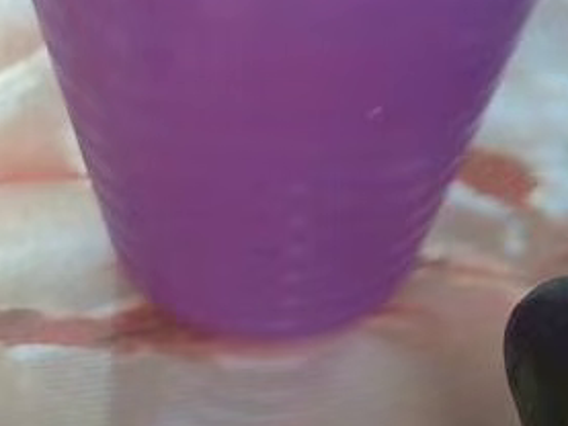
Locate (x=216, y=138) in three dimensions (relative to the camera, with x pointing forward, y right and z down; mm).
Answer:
(100, -8, -9)

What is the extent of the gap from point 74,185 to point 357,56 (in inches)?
3.43

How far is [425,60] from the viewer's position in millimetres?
99

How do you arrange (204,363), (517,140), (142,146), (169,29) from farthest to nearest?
1. (517,140)
2. (204,363)
3. (142,146)
4. (169,29)

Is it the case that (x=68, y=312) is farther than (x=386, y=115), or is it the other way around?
(x=68, y=312)

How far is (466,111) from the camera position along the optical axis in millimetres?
124

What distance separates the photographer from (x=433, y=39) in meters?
0.098

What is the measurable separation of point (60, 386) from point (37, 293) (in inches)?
0.82

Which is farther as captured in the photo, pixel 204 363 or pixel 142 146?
pixel 204 363

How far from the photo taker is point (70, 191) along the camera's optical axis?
16.0cm

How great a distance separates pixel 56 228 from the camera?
0.153 metres

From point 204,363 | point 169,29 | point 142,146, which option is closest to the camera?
point 169,29

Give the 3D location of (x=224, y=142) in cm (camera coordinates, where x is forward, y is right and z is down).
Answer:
(10.1, -0.7, -0.9)

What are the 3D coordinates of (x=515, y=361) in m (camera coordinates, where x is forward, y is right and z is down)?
(0.102, 0.027, 0.018)

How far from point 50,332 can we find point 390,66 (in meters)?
0.073

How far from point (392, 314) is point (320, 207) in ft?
0.107

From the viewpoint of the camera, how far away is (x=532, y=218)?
157 mm

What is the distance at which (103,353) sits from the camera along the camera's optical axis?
0.431 ft

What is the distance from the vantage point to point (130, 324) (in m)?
0.136

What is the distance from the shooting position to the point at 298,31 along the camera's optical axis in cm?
8.6

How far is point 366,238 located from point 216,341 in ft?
0.097

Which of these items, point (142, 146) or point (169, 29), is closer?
point (169, 29)
